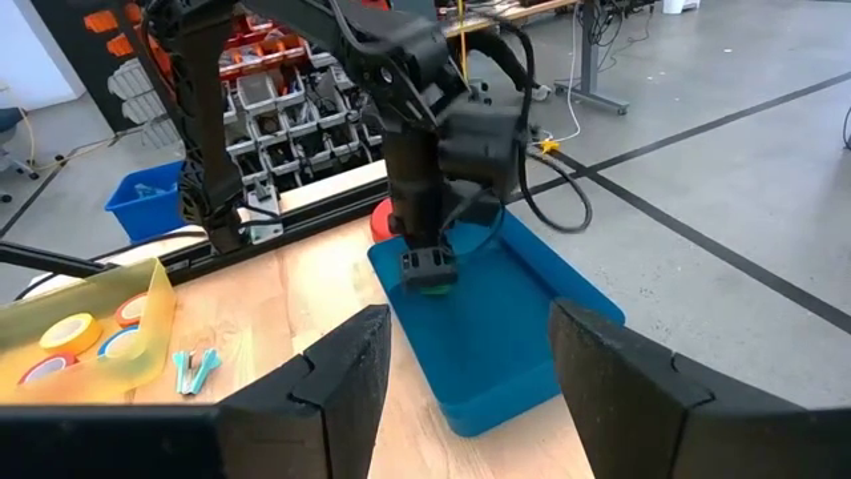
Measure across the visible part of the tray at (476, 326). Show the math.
Physical size ~ 19.6 cm
Edge pixels: (412, 346), (574, 269)
Size in the image = sqrt((574 - 412)**2 + (346 - 269)**2) = 179 px
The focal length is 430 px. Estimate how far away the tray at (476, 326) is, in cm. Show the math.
Depth = focal length * physical size / size in the image = 430 * 19.6 / 179 = 47.1 cm
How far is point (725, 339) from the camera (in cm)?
135.8
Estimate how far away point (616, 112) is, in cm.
288.4
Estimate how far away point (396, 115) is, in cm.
36.6
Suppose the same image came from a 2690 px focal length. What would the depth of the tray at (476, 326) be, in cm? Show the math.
Depth = focal length * physical size / size in the image = 2690 * 19.6 / 179 = 294.5 cm
